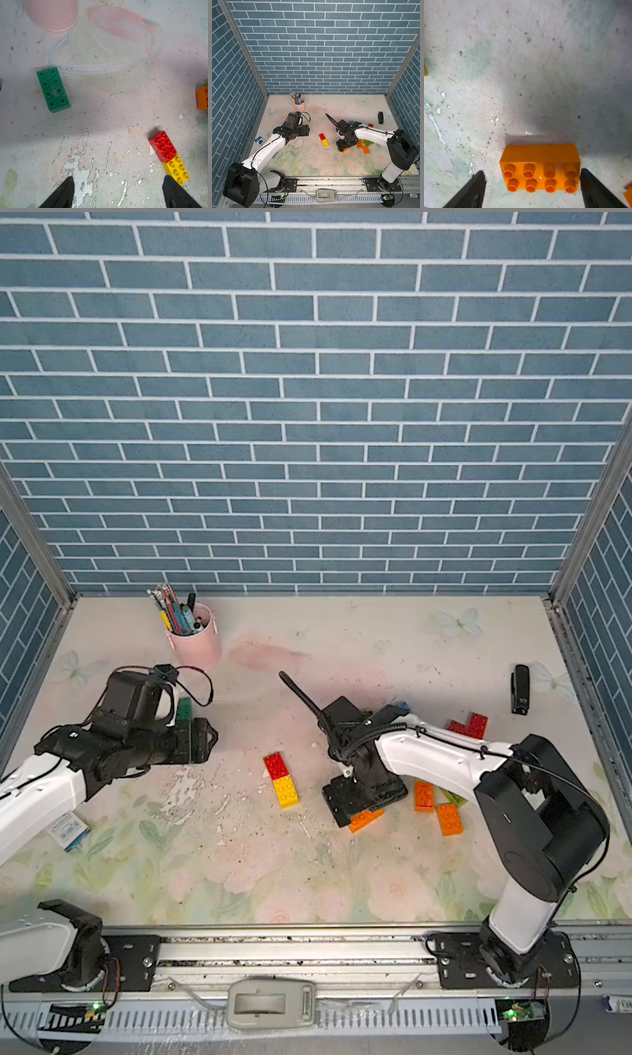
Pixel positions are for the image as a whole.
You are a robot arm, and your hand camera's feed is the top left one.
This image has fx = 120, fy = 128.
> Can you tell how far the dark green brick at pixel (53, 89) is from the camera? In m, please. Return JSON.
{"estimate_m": 0.190}
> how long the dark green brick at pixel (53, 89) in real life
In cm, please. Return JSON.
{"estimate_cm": 6.7}
